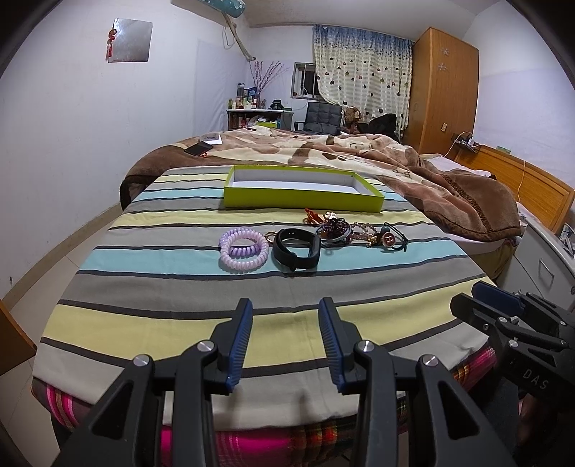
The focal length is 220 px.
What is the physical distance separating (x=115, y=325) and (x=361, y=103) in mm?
2970

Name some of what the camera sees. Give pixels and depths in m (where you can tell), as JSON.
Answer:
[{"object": "brown patterned blanket", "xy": [359, 151], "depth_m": 1.167}, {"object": "black wristband", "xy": [297, 252]}, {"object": "lilac spiral hair tie", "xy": [244, 250]}, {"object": "striped cloth", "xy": [180, 273], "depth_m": 0.211}, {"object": "shallow green tray", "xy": [302, 199], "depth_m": 0.348}]

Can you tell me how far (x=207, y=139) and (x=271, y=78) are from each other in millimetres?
2158

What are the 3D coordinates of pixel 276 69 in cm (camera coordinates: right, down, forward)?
(-11.1, -236.3, 224.7)

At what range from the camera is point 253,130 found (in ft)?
4.934

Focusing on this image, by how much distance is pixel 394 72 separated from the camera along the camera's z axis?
5.906ft

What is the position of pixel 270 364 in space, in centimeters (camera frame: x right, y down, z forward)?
(-1.0, 8.3, 14.0)

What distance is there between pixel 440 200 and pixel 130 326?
0.953 meters

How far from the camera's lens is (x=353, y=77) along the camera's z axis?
203.5 centimetres

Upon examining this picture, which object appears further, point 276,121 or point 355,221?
point 276,121

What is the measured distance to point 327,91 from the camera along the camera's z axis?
7.205 ft

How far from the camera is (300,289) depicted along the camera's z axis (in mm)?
206

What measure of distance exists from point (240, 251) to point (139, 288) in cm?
11.7

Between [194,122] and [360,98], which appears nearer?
[194,122]

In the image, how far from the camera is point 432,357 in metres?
0.064

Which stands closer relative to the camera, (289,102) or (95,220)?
(95,220)

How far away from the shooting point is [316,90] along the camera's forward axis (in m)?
2.303

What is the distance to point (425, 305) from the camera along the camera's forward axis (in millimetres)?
193
